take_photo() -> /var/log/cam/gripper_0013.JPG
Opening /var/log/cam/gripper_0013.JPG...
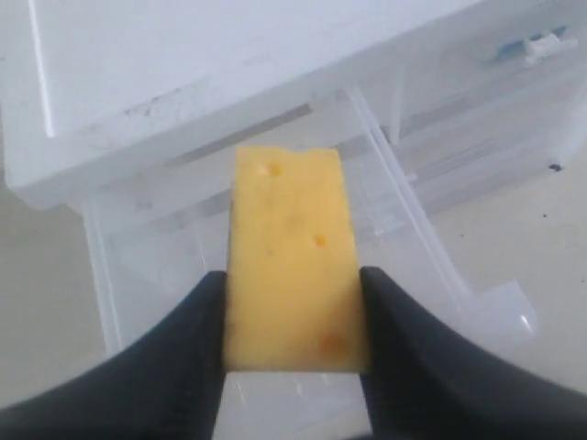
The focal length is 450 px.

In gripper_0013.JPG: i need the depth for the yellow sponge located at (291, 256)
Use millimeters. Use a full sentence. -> Seen from the camera, the yellow sponge located at (291, 256) lies at a depth of 115 mm.
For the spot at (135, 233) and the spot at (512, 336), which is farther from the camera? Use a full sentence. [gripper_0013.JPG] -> Comparing how far the spot at (135, 233) and the spot at (512, 336) are from the camera, the farther is the spot at (512, 336).
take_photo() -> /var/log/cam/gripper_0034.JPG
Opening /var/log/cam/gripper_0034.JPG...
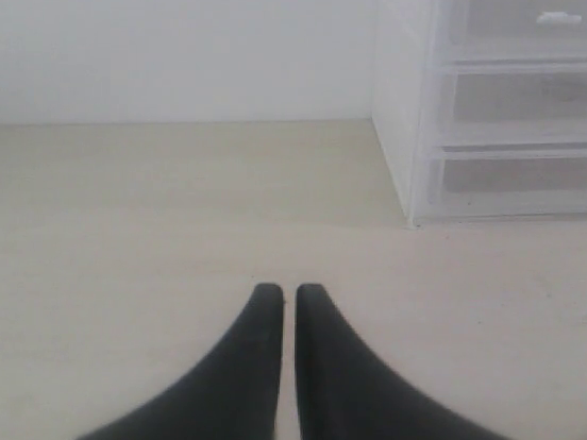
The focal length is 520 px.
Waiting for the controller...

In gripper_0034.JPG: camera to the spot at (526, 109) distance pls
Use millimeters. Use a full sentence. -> The distance from the camera to the spot at (526, 109) is 433 mm.
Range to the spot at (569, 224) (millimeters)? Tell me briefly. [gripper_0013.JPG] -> The depth of the spot at (569, 224) is 388 mm.
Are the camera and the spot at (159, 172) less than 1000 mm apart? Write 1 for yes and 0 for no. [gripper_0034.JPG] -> 1
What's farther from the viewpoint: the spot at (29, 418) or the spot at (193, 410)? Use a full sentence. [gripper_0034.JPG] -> Out of the spot at (29, 418) and the spot at (193, 410), the one further from the camera is the spot at (29, 418).
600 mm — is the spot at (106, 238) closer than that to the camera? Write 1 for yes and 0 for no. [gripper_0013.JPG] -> 1
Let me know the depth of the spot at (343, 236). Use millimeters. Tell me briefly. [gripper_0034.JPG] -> The scene depth at the spot at (343, 236) is 469 mm.
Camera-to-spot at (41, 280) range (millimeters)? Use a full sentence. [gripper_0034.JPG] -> The distance from the camera to the spot at (41, 280) is 431 mm.
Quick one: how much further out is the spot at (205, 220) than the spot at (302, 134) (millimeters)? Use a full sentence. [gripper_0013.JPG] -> The depth of the spot at (205, 220) exceeds that of the spot at (302, 134) by 42 mm.
